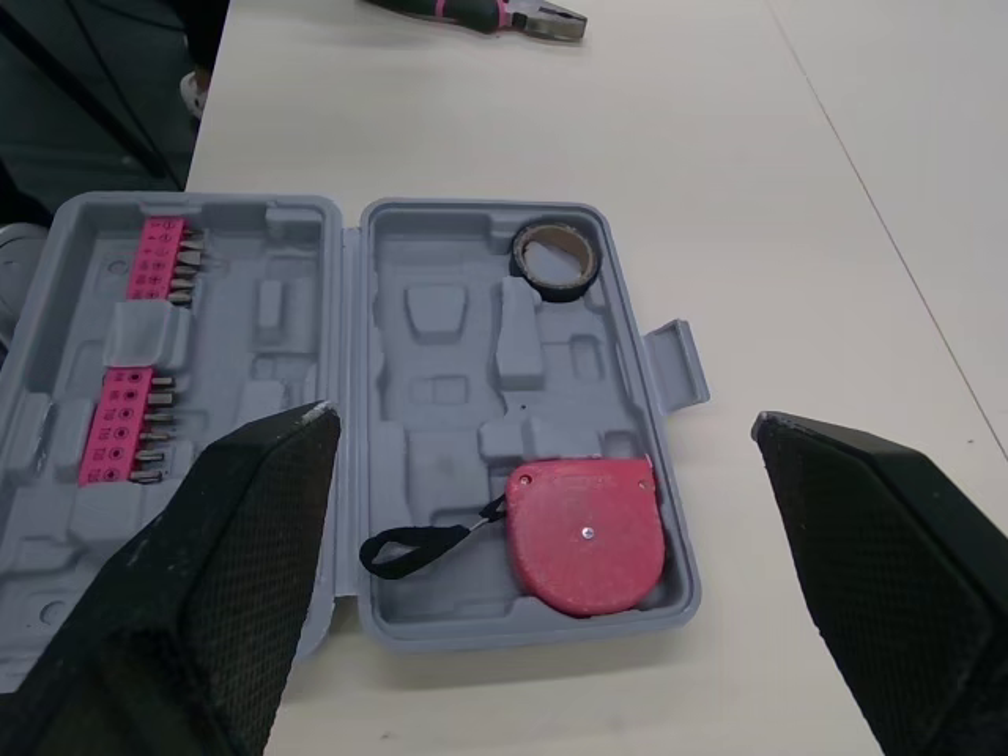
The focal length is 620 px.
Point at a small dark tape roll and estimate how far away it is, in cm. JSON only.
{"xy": [569, 240], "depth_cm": 30.3}
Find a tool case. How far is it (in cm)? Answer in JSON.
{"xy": [460, 378], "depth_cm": 26.2}
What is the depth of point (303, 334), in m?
0.258
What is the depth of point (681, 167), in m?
0.364
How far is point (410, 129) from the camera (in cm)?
34.5
